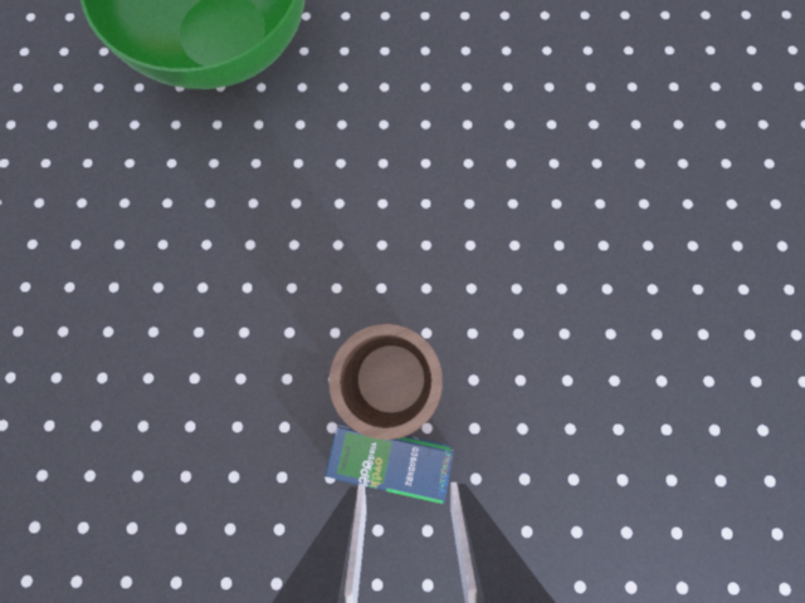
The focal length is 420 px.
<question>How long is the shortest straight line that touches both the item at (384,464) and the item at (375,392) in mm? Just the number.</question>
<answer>5</answer>
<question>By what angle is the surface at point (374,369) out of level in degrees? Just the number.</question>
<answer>0</answer>
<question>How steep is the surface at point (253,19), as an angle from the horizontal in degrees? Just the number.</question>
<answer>0</answer>
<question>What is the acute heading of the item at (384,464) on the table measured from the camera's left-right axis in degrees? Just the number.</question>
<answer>12</answer>
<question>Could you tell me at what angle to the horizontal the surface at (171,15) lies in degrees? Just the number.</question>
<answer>26</answer>
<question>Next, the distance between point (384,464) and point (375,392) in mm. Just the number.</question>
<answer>38</answer>
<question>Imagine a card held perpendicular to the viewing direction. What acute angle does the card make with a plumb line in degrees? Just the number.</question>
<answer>80</answer>
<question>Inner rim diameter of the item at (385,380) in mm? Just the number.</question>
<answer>37</answer>
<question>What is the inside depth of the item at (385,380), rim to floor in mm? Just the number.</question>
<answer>60</answer>
